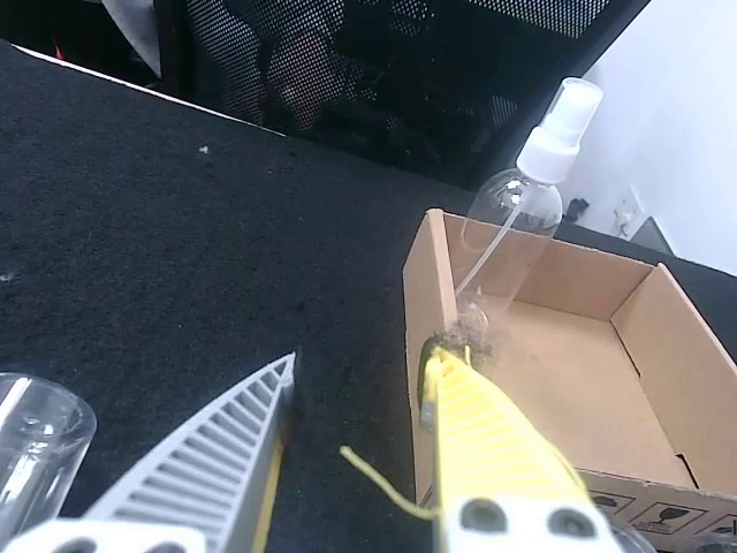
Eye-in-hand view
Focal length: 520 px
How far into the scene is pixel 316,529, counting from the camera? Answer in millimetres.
approximately 208 millimetres

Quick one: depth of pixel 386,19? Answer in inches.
approximately 21.0 inches

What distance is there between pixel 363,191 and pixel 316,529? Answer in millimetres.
approximately 256 millimetres

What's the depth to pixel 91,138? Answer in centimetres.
approximately 36.1 centimetres

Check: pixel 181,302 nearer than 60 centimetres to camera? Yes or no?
yes

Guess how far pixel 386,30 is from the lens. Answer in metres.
approximately 0.542 metres

